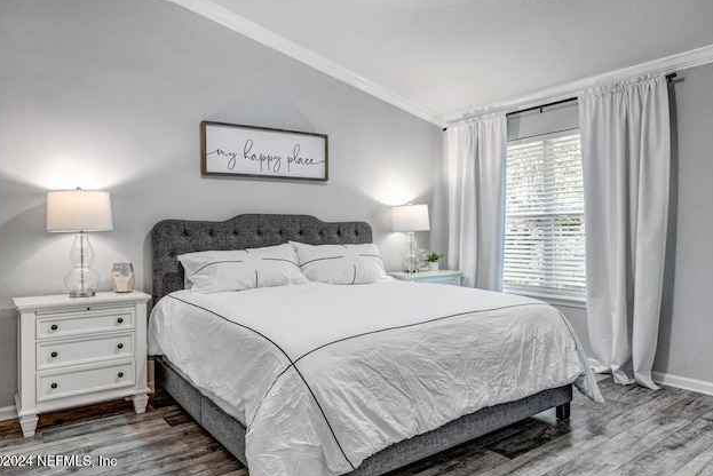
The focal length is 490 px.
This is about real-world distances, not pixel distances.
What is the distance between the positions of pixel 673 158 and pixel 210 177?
136 inches

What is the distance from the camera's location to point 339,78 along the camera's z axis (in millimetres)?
4532

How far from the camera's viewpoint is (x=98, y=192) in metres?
3.07

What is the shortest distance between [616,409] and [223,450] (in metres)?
2.42

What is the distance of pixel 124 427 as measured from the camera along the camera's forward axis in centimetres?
286

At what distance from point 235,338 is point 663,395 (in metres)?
2.98

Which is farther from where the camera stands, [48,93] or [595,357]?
[595,357]

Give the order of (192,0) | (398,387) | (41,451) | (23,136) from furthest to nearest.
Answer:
(192,0) → (23,136) → (41,451) → (398,387)

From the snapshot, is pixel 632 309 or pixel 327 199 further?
pixel 327 199

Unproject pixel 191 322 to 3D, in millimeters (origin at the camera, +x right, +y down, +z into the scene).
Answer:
(-927, 473, 2770)

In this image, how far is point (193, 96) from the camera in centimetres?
374

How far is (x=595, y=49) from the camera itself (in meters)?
3.59

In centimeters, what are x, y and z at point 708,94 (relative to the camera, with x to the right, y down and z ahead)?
(244, -100, 343)

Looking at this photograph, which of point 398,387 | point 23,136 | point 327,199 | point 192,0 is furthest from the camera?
point 327,199

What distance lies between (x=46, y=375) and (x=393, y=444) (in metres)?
2.05

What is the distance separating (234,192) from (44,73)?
147 centimetres

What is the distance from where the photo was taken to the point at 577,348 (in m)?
2.83

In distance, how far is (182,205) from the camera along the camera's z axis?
3.70 m

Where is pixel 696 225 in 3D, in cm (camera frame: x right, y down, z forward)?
(240, -8, 349)

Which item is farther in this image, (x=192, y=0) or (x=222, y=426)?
(x=192, y=0)

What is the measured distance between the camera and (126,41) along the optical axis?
345 centimetres

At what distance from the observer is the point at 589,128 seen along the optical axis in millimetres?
3939

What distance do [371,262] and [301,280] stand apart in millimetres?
675
